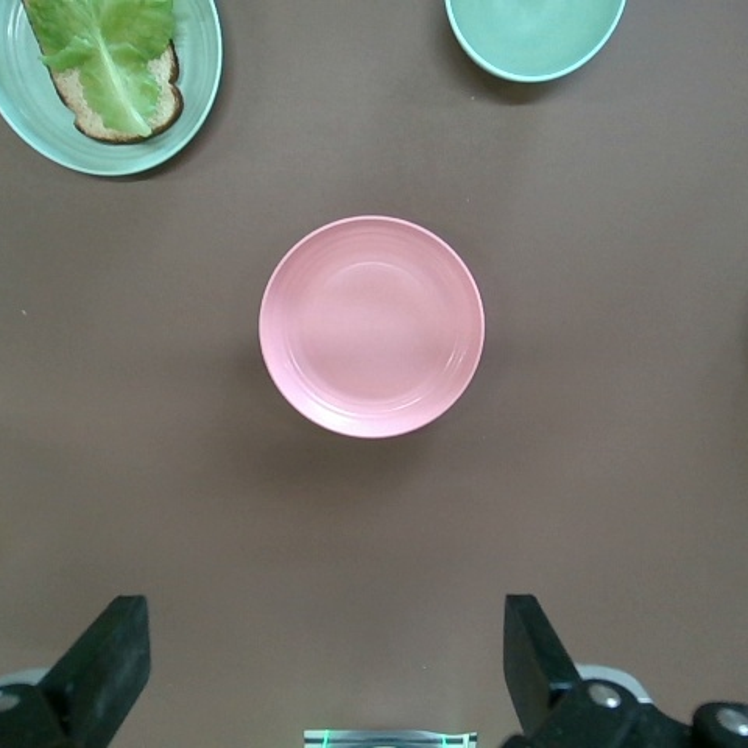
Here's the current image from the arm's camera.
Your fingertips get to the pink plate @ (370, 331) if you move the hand 13 mm right, 73 mm up and 400 mm forward.
